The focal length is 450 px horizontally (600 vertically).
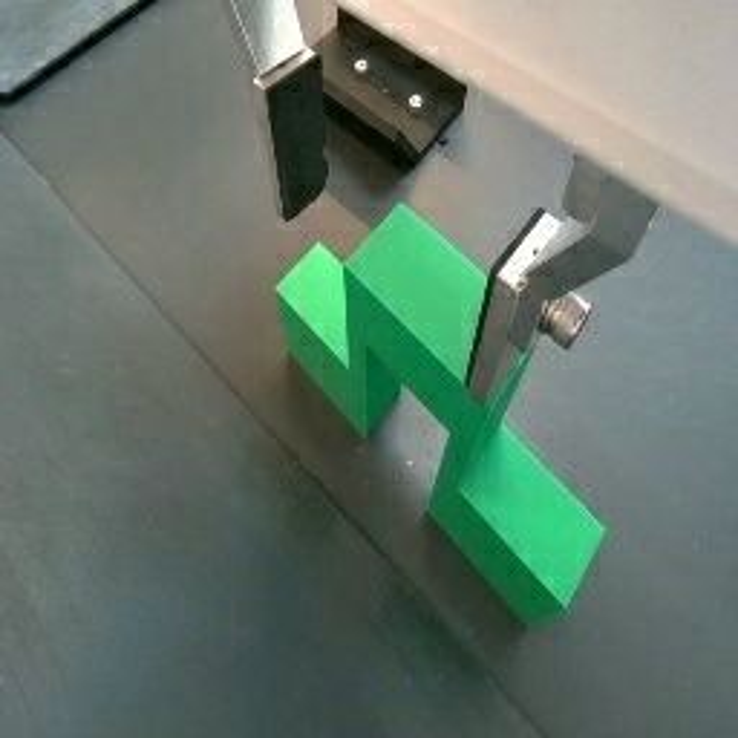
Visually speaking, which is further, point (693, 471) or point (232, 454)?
point (693, 471)

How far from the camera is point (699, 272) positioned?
10.82 inches

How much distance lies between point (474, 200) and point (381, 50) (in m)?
0.126

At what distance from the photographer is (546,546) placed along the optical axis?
0.172 meters

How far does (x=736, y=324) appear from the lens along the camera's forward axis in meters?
0.261

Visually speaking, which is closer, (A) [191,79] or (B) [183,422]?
(B) [183,422]

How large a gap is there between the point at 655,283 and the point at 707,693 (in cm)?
16.8

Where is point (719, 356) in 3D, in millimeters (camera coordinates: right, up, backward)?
(204, 5, -253)

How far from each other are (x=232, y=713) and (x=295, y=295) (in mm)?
135

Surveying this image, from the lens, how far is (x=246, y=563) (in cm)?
16.5

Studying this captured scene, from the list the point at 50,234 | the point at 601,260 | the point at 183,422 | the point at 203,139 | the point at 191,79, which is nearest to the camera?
the point at 601,260

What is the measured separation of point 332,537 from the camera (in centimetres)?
19.7

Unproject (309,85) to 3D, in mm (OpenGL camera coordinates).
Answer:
(-17, 71, -149)

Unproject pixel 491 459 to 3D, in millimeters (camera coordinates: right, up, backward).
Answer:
(54, -28, -185)

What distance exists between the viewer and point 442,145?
32.2 cm

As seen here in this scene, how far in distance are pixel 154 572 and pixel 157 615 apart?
0.012m

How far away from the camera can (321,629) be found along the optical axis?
16.1 centimetres

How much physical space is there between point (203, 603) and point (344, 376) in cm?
9.6

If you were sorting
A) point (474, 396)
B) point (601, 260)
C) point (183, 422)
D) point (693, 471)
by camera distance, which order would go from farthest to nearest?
point (693, 471) > point (183, 422) > point (474, 396) > point (601, 260)

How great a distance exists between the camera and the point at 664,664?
0.644 feet

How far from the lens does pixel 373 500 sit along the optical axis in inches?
8.91

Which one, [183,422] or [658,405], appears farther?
[658,405]

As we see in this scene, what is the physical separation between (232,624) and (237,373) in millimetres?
128
